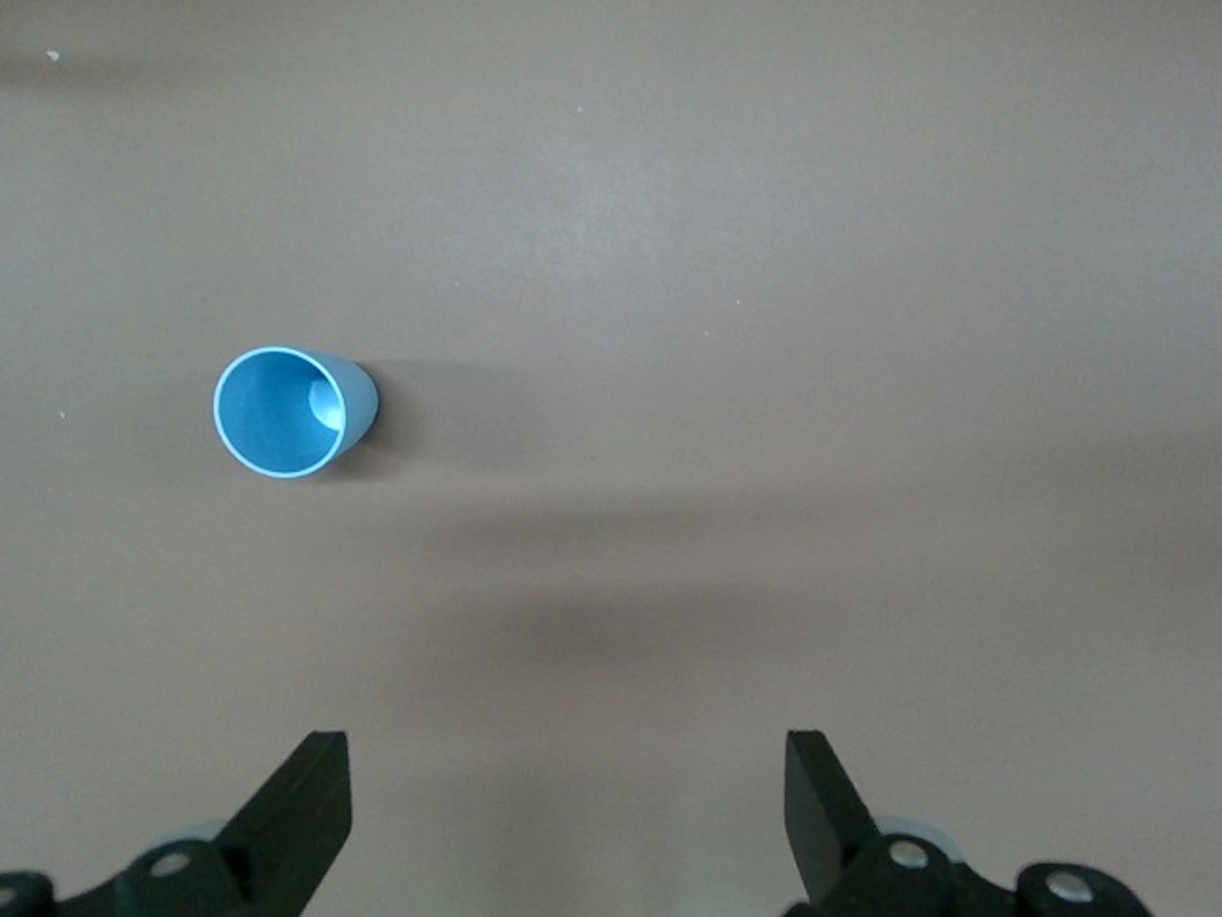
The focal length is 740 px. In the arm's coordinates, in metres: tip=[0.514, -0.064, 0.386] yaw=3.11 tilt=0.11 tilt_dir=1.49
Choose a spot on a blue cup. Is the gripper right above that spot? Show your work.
Blue cup: at (291, 409)
Spot straight below the gripper: (605, 443)
Error right in the picture ≈ -0.218 m
Error up in the picture ≈ 0.034 m
Picture right, in the arm's axes = (cos(yaw), sin(yaw)) = (cos(3.11), sin(3.11)) = (-1.000, 0.032)
Picture up, in the arm's axes = (-sin(yaw), cos(yaw)) = (-0.032, -1.000)
Move = error right · picture right + error up · picture up = -0.218 · (-1.000, 0.032) + 0.034 · (-0.032, -1.000) = (0.217, -0.041) m
New position = tip + move = (0.514, -0.064) + (0.217, -0.041) = (0.731, -0.105) m
Distance to move = √(0.217² + (-0.041)²) = 0.221 m
Lined up (within 0.02 m)? 0.221 ≥ 0.02, so no
